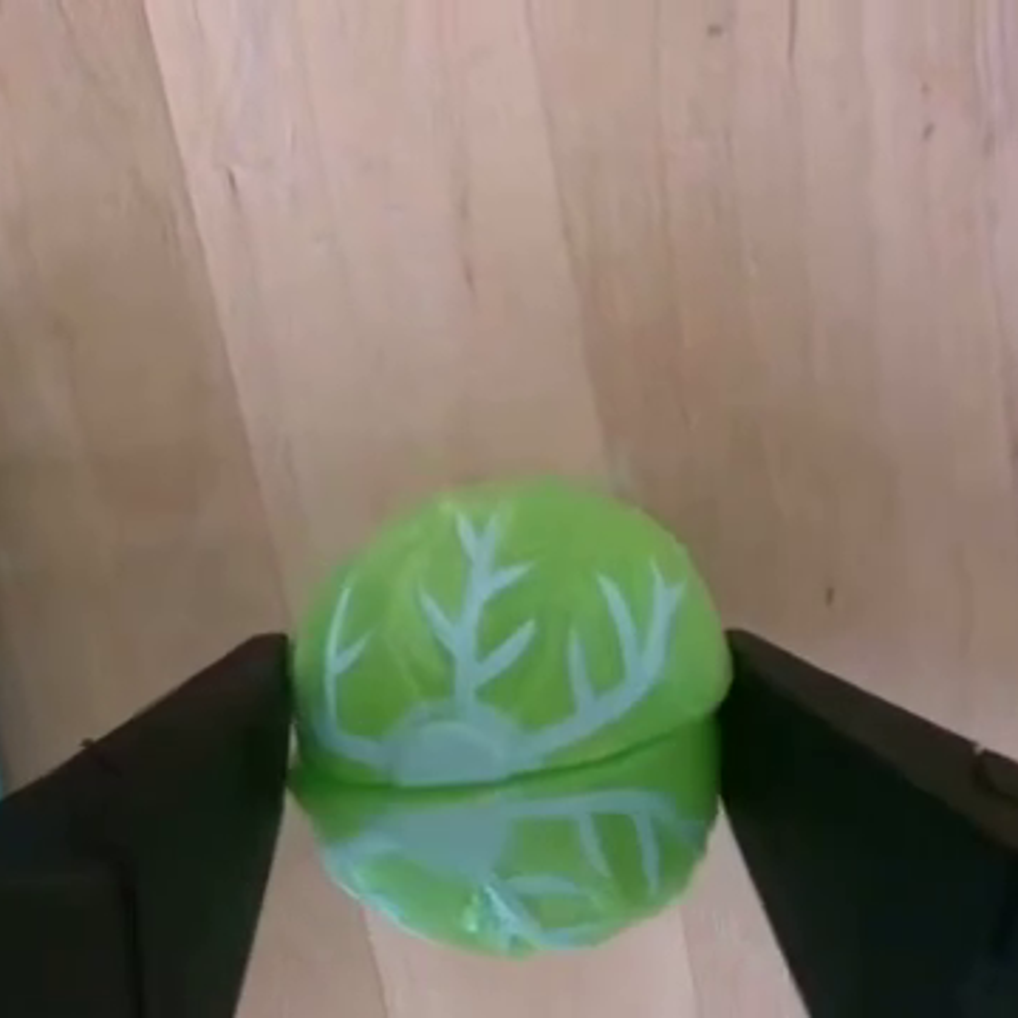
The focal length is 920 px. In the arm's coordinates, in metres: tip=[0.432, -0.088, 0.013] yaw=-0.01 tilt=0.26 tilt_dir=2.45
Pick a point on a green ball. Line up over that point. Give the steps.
Green ball: pixel (507, 708)
Going straight down, the gripper lands at: (496, 668)
Error right in the image ≈ 0.004 m
Error up in the image ≈ 0.004 m
Image right, in the arm's axes = (cos(yaw), sin(yaw)) = (cos(-0.01), sin(-0.01)) = (1.000, -0.010)
Image up, in the arm's axes = (-sin(yaw), cos(yaw)) = (0.010, 1.000)
Move = error right · image right + error up · image up = 0.004 · (1.000, -0.010) + 0.004 · (0.010, 1.000) = (0.004, 0.004) m
Goal = tip + move = (0.432, -0.088) + (0.004, 0.004) = (0.436, -0.084) m
Distance to move = √(0.004² + 0.004²) = 0.006 m
Lined up already (within 0.02 m)? 0.006 < 0.02, so yes
